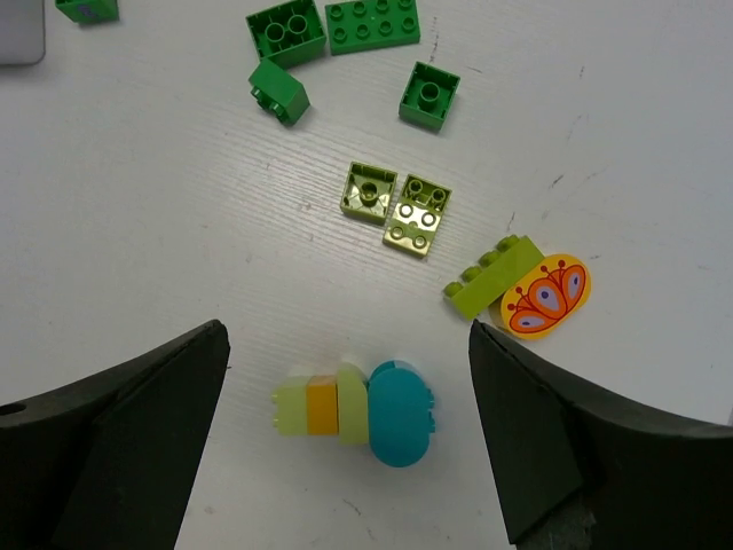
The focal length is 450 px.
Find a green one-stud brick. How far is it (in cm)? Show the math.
Position in the image: (428, 94)
Edge pixels: (405, 88), (450, 105)
Size in the image = sqrt((450 - 405)^2 + (105 - 88)^2) = 48 px
Actual size: about 3.3 cm
Distance = focal length * actual size / size in the image = 450 * 3.3 / 48 = 30.9 cm
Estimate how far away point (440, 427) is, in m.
0.316
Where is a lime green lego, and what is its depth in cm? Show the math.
Position in the image: (515, 257)
Edge pixels: (454, 306), (532, 242)
Size in the image = sqrt((532 - 454)^2 + (306 - 242)^2) = 101 px
Actual size: about 6.4 cm
Distance = focal length * actual size / size in the image = 450 * 6.4 / 101 = 28.5 cm
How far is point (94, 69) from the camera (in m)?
0.323
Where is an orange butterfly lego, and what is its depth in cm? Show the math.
Position in the image: (553, 291)
Edge pixels: (526, 275), (564, 320)
Size in the image = sqrt((564 - 526)^2 + (320 - 275)^2) = 59 px
Actual size: about 3.7 cm
Distance = focal length * actual size / size in the image = 450 * 3.7 / 59 = 28.2 cm
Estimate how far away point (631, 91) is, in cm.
31.5
